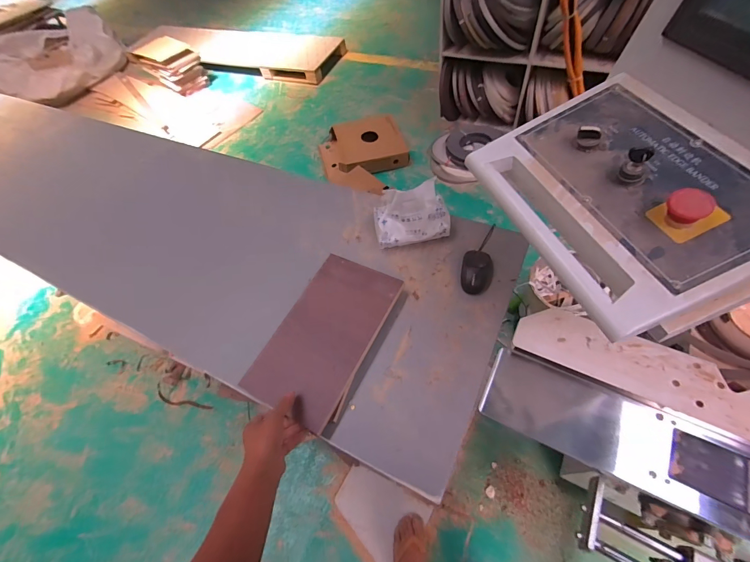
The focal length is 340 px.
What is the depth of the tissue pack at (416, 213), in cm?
81.6
